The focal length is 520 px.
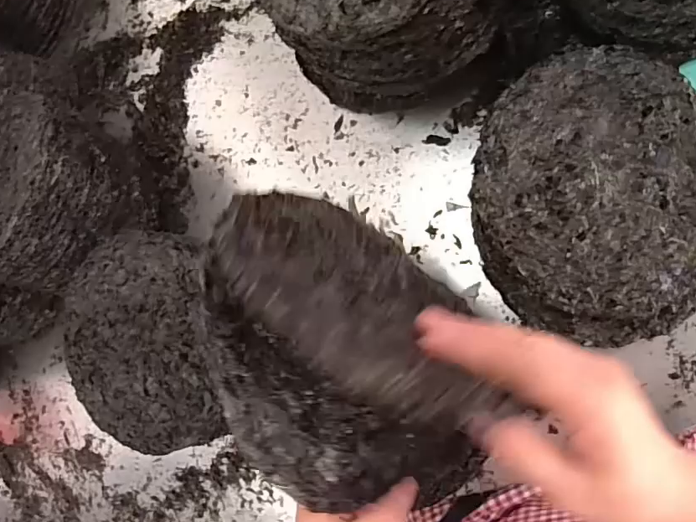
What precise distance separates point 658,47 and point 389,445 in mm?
371

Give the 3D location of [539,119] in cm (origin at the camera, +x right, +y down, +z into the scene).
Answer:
(13.9, -10.3, 34.7)

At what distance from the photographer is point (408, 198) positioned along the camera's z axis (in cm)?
45.2

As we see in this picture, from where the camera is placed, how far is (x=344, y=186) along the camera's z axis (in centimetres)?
47.6

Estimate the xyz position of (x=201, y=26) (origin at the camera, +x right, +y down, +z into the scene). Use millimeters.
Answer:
(-176, -284, 559)

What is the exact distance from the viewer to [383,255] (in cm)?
33.7

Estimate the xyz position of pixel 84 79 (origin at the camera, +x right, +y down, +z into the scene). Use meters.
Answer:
(-0.371, -0.259, 0.626)

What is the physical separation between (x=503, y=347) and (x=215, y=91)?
45.8cm

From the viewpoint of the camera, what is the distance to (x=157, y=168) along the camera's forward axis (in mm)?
550

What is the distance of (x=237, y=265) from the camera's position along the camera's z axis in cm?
21.9

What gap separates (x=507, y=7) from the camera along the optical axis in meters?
0.40

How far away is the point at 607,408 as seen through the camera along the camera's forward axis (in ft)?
0.61

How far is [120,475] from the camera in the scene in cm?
55.6

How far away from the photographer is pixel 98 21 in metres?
0.65
